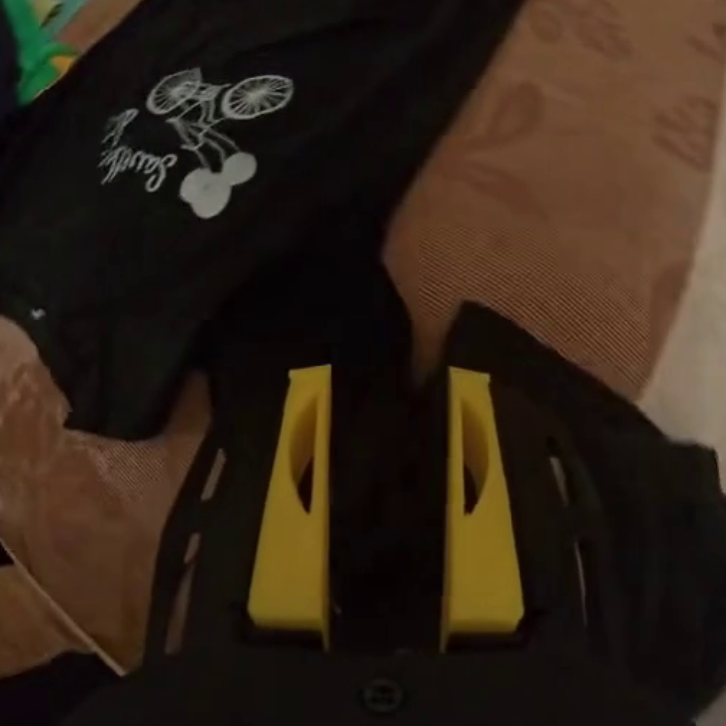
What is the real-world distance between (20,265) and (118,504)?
37.6 centimetres

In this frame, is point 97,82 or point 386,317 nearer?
point 386,317

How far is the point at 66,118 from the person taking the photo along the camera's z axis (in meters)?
0.509

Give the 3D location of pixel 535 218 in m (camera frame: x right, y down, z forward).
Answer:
(0.154, -0.132, 0.340)

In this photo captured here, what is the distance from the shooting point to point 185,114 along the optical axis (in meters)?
0.448

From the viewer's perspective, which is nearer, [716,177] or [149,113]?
[716,177]

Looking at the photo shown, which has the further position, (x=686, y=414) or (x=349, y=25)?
(x=349, y=25)

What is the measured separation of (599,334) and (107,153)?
62.6 cm

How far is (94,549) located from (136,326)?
0.771 feet

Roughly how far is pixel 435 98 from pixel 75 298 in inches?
18.48

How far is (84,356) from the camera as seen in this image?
394mm

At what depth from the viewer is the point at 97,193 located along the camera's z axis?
0.445m

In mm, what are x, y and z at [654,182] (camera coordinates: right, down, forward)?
(293, -187, 330)

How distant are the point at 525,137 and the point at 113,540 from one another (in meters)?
0.578

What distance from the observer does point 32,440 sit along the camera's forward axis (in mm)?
386

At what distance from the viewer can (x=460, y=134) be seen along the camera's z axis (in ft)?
1.233

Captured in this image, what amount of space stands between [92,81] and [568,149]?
2.409 ft

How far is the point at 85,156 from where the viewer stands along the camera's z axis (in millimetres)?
473

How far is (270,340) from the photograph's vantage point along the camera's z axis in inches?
14.34

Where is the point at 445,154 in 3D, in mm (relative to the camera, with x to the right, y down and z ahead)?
(80, -206, 373)

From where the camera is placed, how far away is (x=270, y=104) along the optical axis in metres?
0.429
